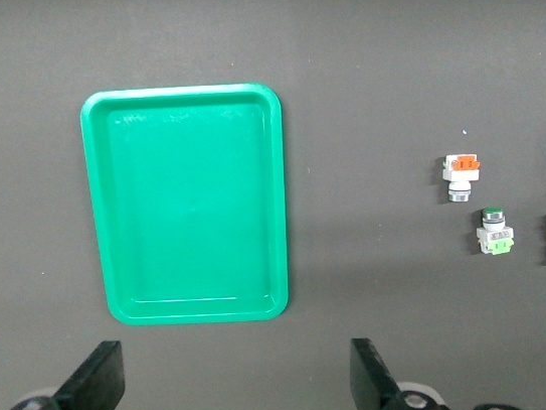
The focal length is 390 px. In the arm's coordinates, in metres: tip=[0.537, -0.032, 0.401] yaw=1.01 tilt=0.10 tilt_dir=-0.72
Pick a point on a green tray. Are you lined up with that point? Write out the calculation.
Green tray: pixel (184, 203)
Spot straight below the gripper: (259, 207)
Error right in the picture ≈ -0.109 m
Error up in the picture ≈ 0.007 m
Picture right, in the arm's axes = (cos(yaw), sin(yaw)) = (cos(1.01), sin(1.01)) = (0.532, 0.847)
Picture up, in the arm's axes = (-sin(yaw), cos(yaw)) = (-0.847, 0.532)
Move = error right × picture right + error up × picture up = -0.109 × (0.532, 0.847) + 0.007 × (-0.847, 0.532) = (-0.064, -0.089) m
Target = tip + move = (0.537, -0.032) + (-0.064, -0.089) = (0.473, -0.121) m
Length of the move = √((-0.064)² + (-0.089)²) = 0.110 m
Lined up (within 0.02 m)? 0.110 ≥ 0.02, so no
